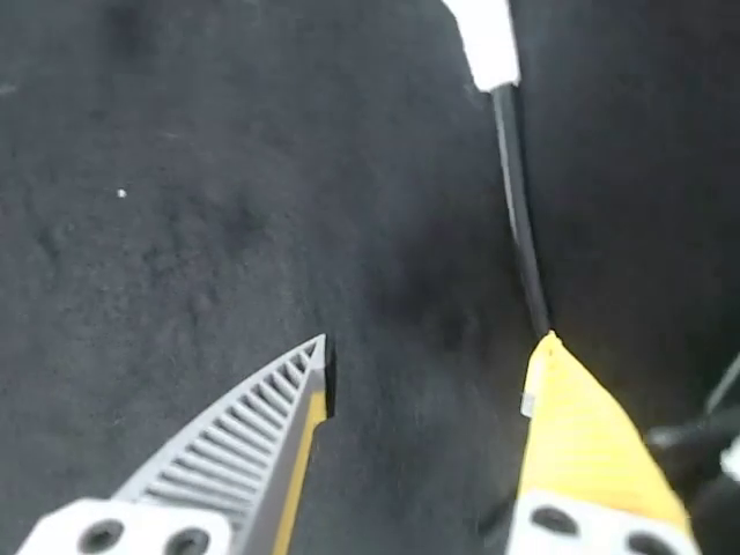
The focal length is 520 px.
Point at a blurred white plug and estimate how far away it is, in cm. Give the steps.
Position in the image: (486, 41)
Edges: (463, 47), (513, 33)
Size in the image = √((513 − 463)² + (47 − 33)²) = 52 px
Actual size ≈ 1.1 cm
Depth = focal length × actual size / size in the image = 520 × 1.1 / 52 = 11.0 cm
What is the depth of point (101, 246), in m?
0.15
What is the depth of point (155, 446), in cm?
15.8
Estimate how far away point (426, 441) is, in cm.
14.3
